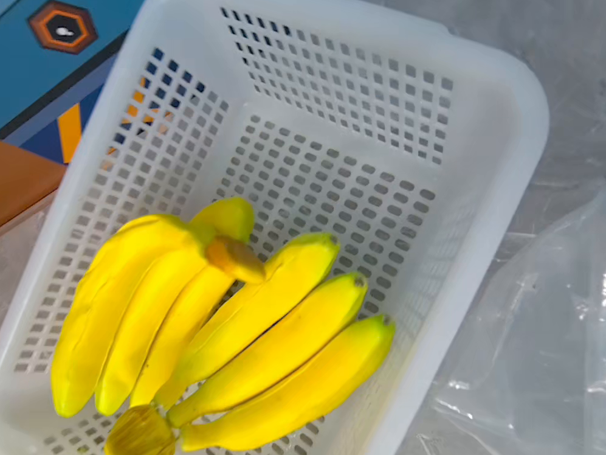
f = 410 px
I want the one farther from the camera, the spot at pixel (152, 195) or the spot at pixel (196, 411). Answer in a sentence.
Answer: The spot at pixel (152, 195) is further away.
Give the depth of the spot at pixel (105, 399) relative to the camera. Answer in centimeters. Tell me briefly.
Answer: Roughly 28.2 cm.
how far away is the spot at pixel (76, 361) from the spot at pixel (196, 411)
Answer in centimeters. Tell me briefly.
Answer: Roughly 9.2 cm in a straight line.
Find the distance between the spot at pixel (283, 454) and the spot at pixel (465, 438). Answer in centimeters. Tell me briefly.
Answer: Estimated: 13.4 cm.
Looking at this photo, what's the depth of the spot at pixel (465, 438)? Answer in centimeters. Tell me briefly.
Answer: Estimated at 26.8 cm.
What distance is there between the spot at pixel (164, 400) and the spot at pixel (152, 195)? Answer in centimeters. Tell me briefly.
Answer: Looks like 15.8 cm.
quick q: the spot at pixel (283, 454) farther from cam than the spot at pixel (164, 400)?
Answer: yes
